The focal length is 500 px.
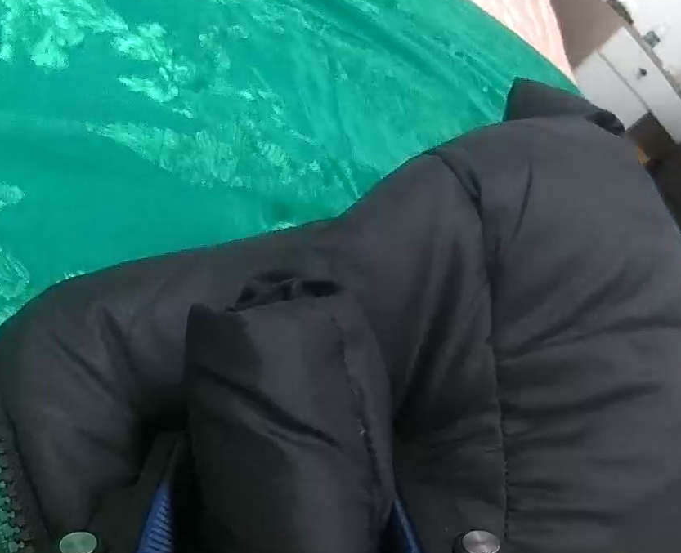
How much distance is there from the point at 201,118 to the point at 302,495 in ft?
0.606

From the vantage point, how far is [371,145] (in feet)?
0.986

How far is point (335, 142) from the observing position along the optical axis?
10.86 inches

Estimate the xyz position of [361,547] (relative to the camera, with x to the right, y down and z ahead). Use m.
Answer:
(0.005, 0.046, 0.077)

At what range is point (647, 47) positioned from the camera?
1.507 metres

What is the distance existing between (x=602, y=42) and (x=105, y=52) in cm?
174.4

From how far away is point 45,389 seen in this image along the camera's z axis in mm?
87

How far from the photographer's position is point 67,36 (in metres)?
0.195

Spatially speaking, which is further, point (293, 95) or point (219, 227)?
point (293, 95)

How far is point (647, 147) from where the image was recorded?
5.608ft

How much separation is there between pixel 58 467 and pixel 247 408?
0.133ft

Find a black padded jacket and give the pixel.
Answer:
[559, 304]

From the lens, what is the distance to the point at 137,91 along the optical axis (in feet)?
0.661

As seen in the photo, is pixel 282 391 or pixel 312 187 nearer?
pixel 282 391

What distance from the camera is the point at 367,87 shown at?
1.127ft

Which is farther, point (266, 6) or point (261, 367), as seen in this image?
point (266, 6)

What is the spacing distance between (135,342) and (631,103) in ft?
6.665

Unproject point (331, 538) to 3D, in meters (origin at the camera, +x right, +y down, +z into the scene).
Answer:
(0.000, 0.043, 0.075)
